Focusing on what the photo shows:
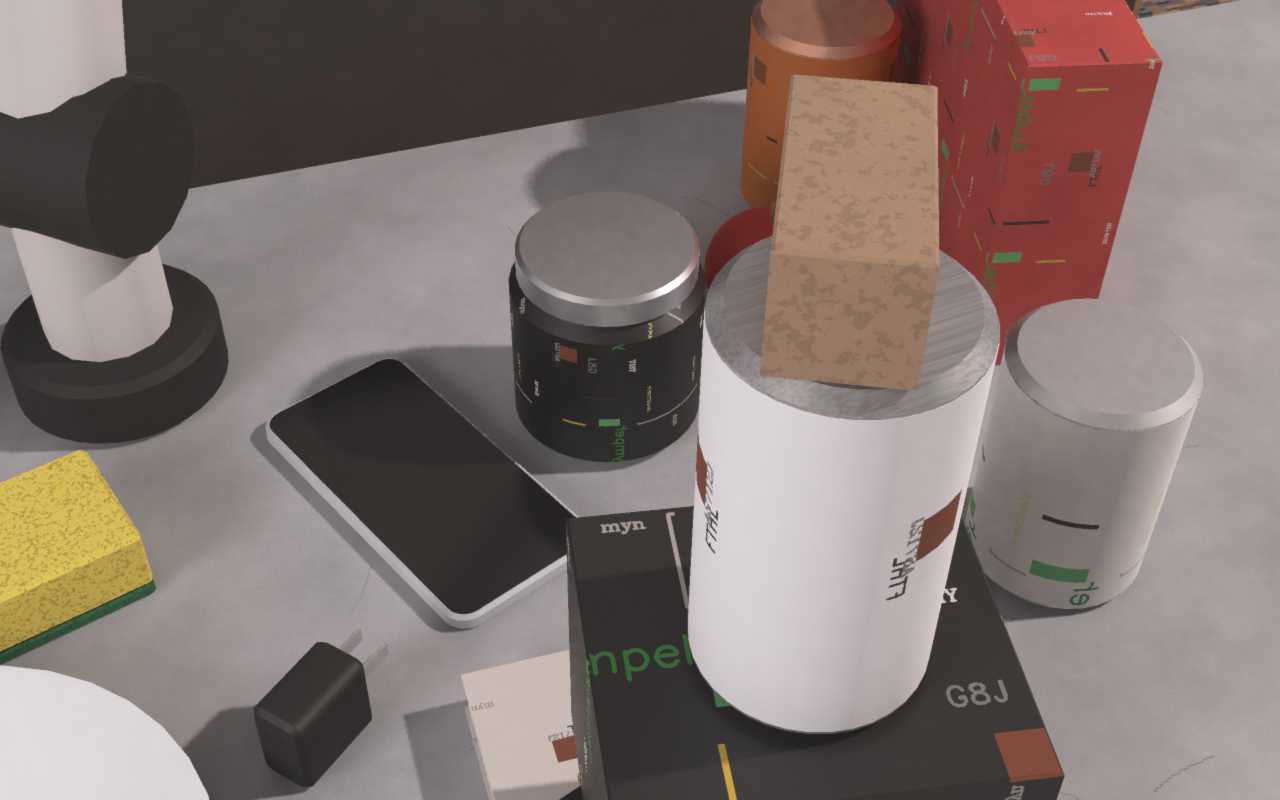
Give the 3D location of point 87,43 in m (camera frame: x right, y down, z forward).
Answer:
(-0.215, -0.139, 0.615)

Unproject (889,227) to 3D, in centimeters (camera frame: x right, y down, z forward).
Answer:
(5.0, -3.4, 31.6)

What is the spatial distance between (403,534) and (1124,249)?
1.347 feet

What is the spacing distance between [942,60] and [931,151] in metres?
0.459

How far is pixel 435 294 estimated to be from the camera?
79.2 cm

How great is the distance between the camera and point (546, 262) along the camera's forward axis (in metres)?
0.659

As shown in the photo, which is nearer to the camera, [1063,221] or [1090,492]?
[1090,492]

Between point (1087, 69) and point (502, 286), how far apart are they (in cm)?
30.4

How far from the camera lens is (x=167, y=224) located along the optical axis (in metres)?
0.674

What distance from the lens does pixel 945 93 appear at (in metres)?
0.769

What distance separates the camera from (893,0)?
1.313 meters

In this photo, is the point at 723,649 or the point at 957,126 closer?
the point at 723,649

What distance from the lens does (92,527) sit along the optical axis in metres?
0.629

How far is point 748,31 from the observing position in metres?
1.285

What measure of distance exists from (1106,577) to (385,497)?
301 millimetres

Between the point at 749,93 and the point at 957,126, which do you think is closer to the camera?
the point at 957,126

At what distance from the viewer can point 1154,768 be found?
23.39 inches

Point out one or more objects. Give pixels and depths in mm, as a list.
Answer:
- can [828, 510]: 352 mm
